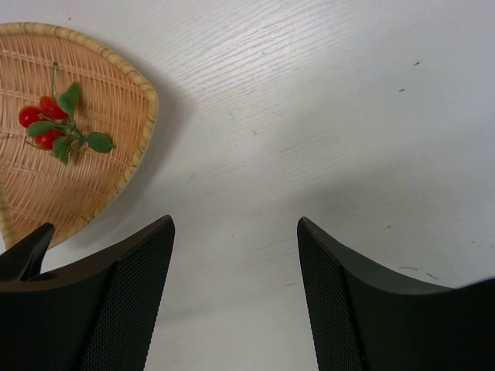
**Would a 0.05m gap between the fingers be wide enough for the leaf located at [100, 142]? Yes or no?**
yes

**Relative to the leaf located at [100, 142], how far left/right, up/down and forward/back is the fruit bowl located at [43, 189], using the camera's directions? [meters]**
left 0.071m, down 0.047m, forward 0.019m

